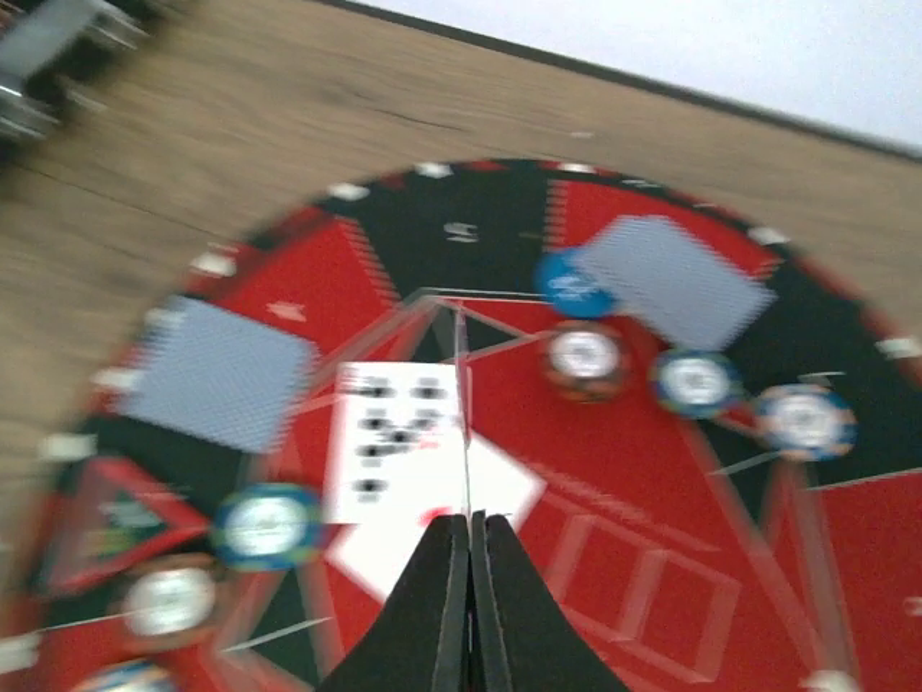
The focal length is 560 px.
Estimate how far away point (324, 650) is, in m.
0.251
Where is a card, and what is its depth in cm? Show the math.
Location: (395, 467)
Edges: (394, 362), (394, 519)
Span in the image = 519 - 362 = 157 px
Physical span ≈ 8.4 cm
Distance = focal length × physical span / span in the image = 560 × 8.4 / 157 = 30.0 cm
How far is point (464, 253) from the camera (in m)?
0.344
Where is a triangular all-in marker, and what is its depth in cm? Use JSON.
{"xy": [123, 518], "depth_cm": 27.2}
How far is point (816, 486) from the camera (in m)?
0.280
